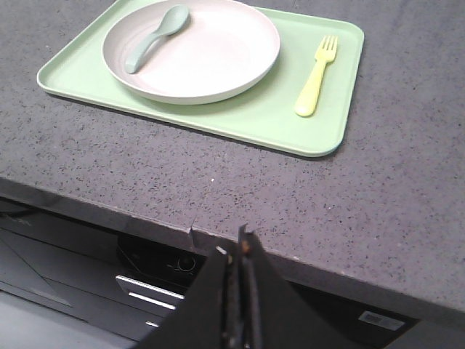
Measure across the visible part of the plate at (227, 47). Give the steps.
Actual size ~ 21.6 cm
Opposite edges: (102, 52), (278, 52)
Size in pixels = 278 - 102 = 176 px
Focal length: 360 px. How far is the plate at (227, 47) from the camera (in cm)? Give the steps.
Depth = focal length * actual size / size in pixels = 360 * 21.6 / 176 = 44.2 cm
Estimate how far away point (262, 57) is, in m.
0.47
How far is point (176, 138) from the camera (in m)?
0.39
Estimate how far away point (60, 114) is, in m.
0.42
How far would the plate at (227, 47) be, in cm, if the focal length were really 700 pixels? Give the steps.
Depth = focal length * actual size / size in pixels = 700 * 21.6 / 176 = 85.9 cm
